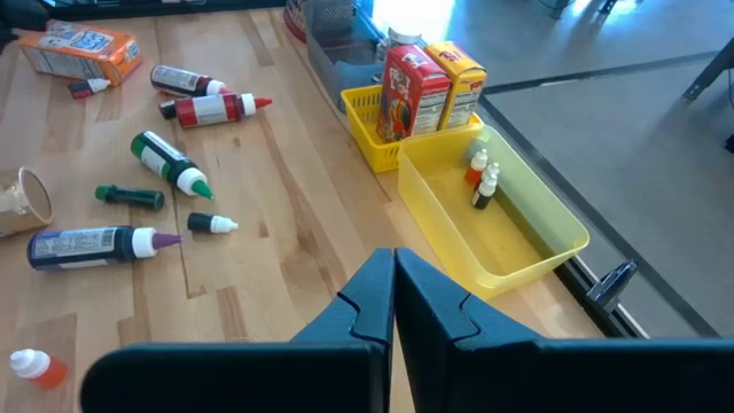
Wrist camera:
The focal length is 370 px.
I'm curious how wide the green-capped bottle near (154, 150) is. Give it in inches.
1.2 inches.

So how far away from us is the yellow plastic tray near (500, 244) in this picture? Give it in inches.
16.2 inches.

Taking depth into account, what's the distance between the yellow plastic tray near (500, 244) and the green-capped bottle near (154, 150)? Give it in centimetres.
39.4 centimetres.

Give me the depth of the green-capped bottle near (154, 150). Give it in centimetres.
40.3 centimetres.

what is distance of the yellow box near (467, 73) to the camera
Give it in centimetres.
40.0 centimetres.

